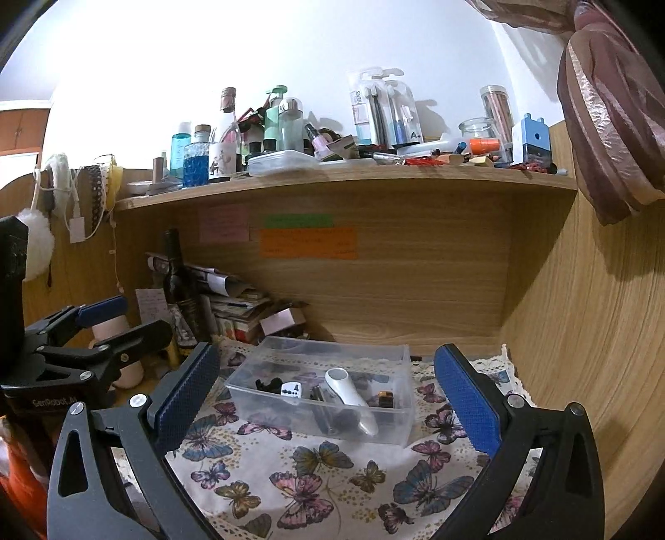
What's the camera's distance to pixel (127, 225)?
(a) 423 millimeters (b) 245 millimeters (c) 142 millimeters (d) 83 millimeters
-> a
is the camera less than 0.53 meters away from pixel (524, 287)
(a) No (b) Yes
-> b
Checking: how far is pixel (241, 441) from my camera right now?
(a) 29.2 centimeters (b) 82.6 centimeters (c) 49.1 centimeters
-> a
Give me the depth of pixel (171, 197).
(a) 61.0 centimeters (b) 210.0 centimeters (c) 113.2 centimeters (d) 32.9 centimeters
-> d
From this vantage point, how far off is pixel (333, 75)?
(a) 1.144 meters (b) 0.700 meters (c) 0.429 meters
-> c
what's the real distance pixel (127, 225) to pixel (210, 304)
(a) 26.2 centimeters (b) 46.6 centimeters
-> a
